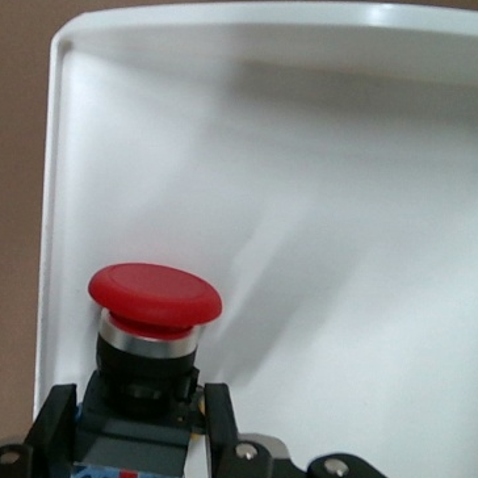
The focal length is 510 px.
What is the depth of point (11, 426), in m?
0.337
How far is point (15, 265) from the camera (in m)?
0.316
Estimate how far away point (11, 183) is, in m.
0.306
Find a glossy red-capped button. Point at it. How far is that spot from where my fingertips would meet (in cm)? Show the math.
Where the fingertips would meet: at (139, 410), depth ≈ 16.4 cm
Glossy red-capped button: at (150, 298), depth ≈ 14.1 cm
Forward = object depth - fingertip depth = 14.1 - 16.4 = -2.3 cm
Right of the fingertips ≈ 0.5 cm
Down from the fingertips ≈ -3.9 cm
Straight-line distance = sqrt(forward^2 + right^2 + down^2) = sqrt((-2.3)^2 + 0.5^2 + (-3.9)^2) = 4.6 cm
